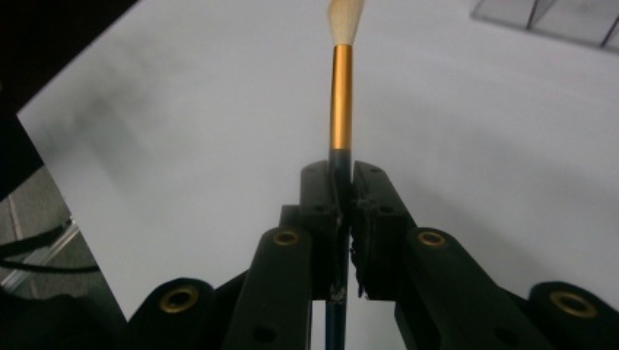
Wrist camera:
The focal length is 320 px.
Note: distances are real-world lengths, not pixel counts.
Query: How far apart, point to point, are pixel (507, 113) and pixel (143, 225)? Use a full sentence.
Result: The Euclidean distance from pixel (507, 113) to pixel (143, 225) measures 27 centimeters.
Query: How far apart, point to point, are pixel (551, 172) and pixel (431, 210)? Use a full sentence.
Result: The Euclidean distance from pixel (551, 172) to pixel (431, 210) measures 6 centimeters.
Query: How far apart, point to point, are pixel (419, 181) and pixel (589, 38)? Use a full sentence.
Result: The Euclidean distance from pixel (419, 181) to pixel (589, 38) measures 13 centimeters.
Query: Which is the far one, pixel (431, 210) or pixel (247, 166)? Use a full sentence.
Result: Depth comparison of pixel (431, 210) and pixel (247, 166): the farther is pixel (247, 166).
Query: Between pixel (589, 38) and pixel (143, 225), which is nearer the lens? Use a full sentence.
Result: Out of pixel (143, 225) and pixel (589, 38), closest to the camera is pixel (589, 38).
